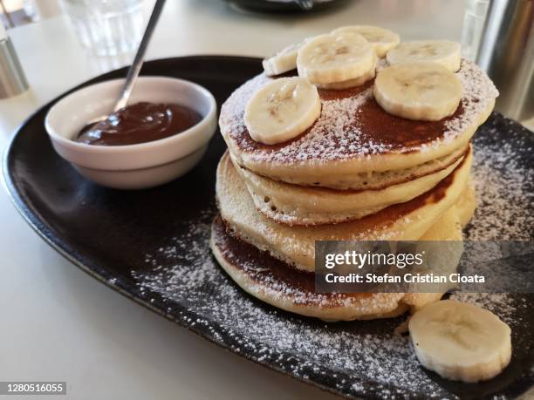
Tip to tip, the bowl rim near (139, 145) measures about 8 centimeters.
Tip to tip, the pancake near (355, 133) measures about 9 centimeters.
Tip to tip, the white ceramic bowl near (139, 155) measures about 8 centimeters.
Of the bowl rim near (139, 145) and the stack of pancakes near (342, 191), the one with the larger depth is the bowl rim.
